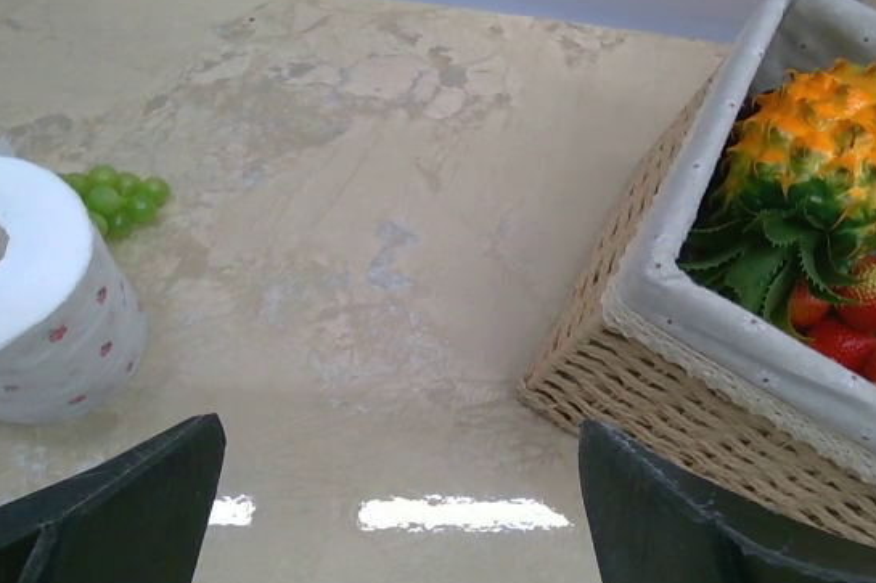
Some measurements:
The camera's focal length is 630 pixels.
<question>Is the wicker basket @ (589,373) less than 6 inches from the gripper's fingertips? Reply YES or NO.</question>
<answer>NO.</answer>
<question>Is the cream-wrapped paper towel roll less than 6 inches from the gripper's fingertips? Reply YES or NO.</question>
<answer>NO.</answer>
